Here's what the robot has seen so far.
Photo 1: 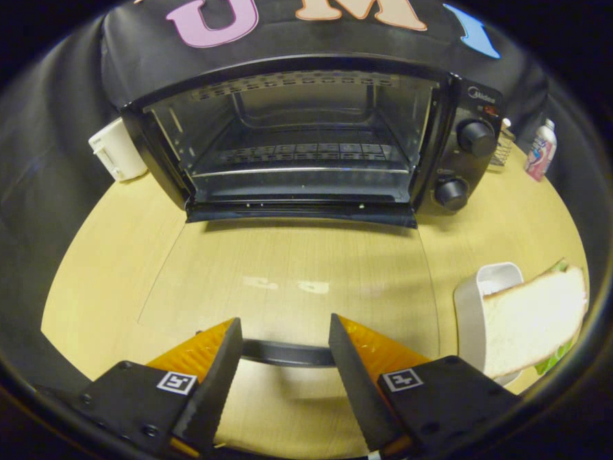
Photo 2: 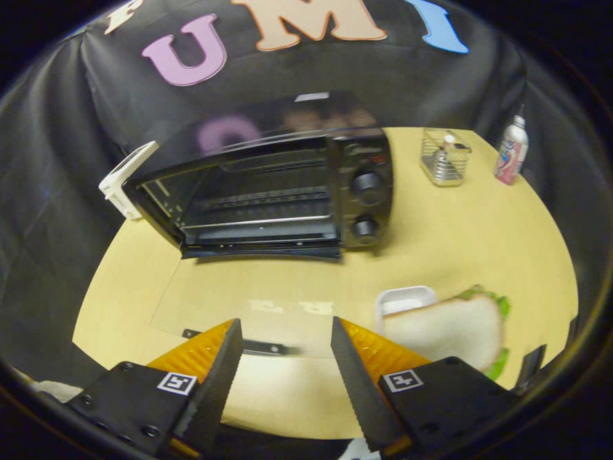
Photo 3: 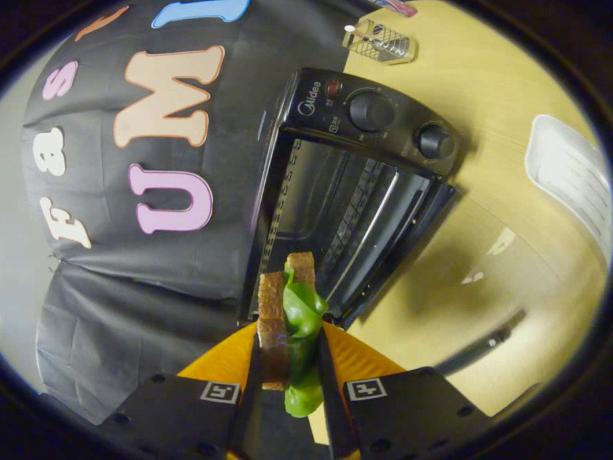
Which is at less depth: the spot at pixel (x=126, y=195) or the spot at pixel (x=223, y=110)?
The spot at pixel (x=223, y=110).

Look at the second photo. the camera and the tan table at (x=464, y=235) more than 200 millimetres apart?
Yes.

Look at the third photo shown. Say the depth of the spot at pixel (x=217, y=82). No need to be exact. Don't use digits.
Four hundred forty-two millimetres.

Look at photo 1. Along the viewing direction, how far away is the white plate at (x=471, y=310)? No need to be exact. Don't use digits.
One hundred forty-nine millimetres.

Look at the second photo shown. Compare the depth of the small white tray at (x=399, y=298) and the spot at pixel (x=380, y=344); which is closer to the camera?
The spot at pixel (x=380, y=344).

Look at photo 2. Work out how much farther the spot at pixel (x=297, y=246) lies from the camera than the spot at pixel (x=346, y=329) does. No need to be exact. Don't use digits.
One hundred ninety-one millimetres.

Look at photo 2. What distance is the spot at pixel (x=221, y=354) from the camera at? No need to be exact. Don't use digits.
Ninety-one millimetres.

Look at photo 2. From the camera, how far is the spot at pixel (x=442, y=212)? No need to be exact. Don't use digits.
Three hundred fifty millimetres.

